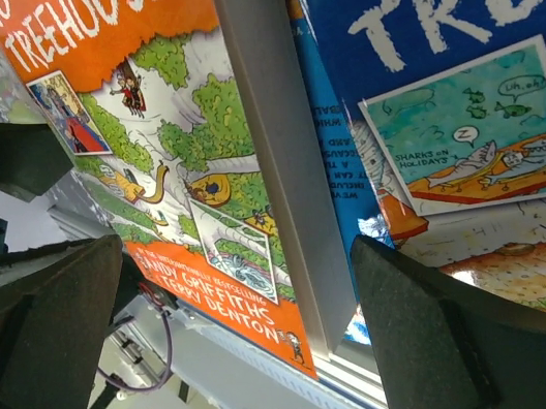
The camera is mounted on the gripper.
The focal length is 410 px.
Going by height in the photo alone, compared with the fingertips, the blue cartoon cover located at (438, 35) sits higher.
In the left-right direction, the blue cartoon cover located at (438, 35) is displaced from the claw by 0.042 m to the right.
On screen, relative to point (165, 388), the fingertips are higher.
